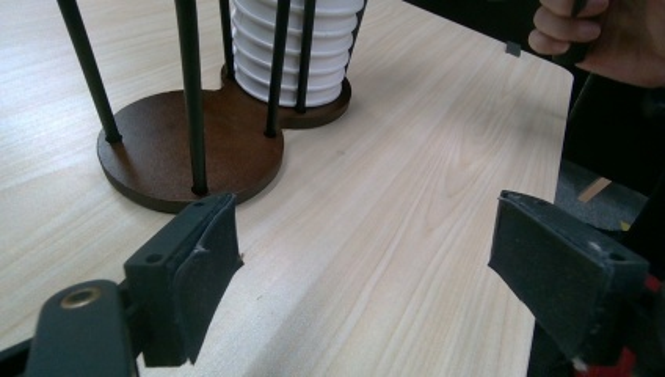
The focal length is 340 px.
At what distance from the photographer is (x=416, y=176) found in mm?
245

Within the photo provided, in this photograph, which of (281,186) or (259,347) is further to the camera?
(281,186)

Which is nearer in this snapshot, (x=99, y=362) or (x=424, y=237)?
(x=99, y=362)

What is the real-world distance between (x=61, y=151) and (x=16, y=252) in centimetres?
6.8

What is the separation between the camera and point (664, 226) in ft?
1.254

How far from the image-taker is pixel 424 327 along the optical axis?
166mm

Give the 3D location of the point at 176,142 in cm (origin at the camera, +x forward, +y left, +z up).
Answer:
(20.3, 9.3, 2.7)

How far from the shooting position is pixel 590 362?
2.60 inches

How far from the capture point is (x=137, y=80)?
255 mm

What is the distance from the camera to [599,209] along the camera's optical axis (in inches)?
52.67

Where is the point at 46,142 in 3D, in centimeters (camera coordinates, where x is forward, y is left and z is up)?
(19.7, 16.7, 2.7)

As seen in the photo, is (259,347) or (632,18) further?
(632,18)

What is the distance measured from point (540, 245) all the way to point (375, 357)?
102 mm

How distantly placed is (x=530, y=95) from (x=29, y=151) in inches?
17.90

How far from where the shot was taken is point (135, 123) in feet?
0.679

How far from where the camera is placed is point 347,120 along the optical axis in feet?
0.906

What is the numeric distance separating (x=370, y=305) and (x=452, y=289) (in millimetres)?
49
